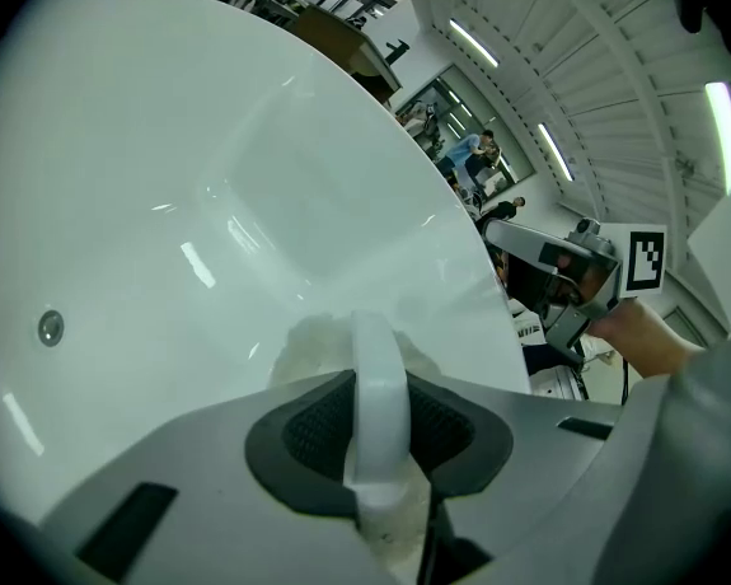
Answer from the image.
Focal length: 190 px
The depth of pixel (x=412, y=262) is 46.7 centimeters.
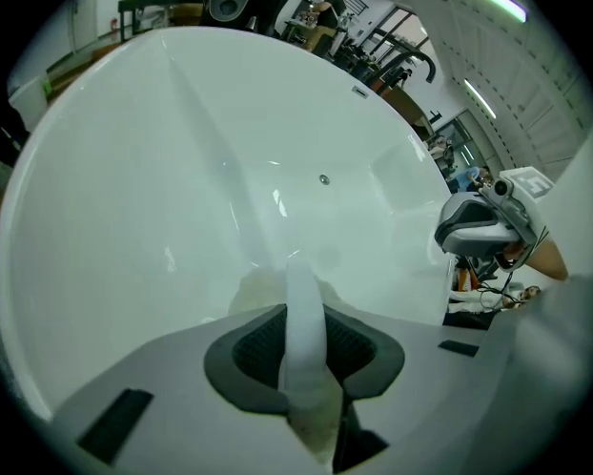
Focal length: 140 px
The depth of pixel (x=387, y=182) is 95.6 centimeters.
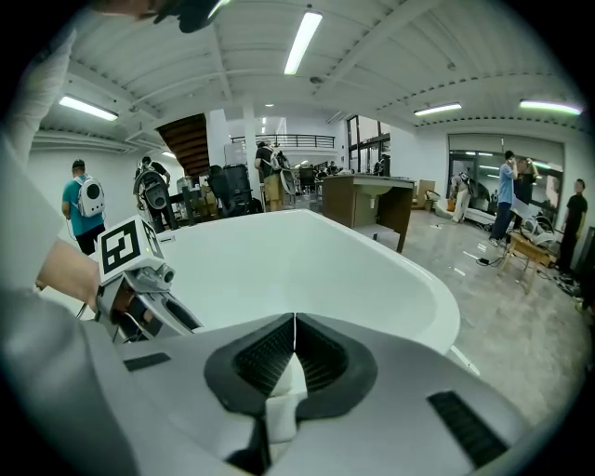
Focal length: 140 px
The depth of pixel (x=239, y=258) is 63.4 centimeters.
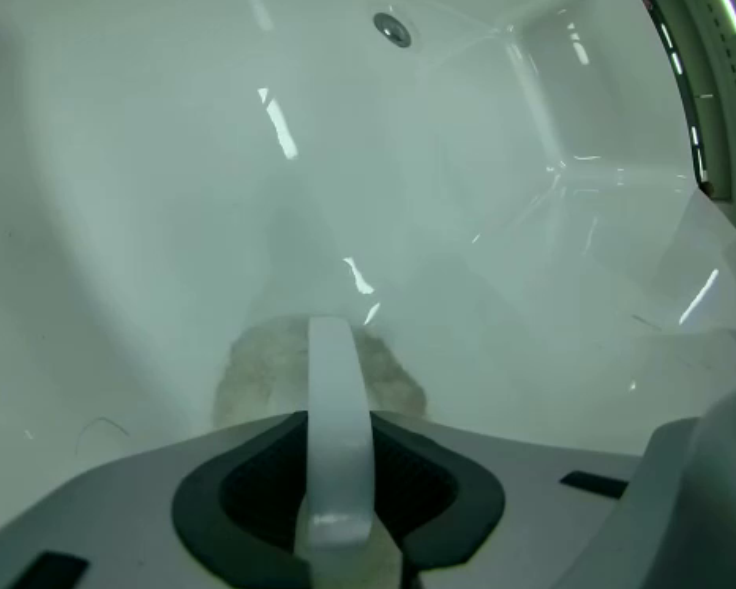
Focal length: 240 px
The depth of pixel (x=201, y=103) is 13.4 centimeters.
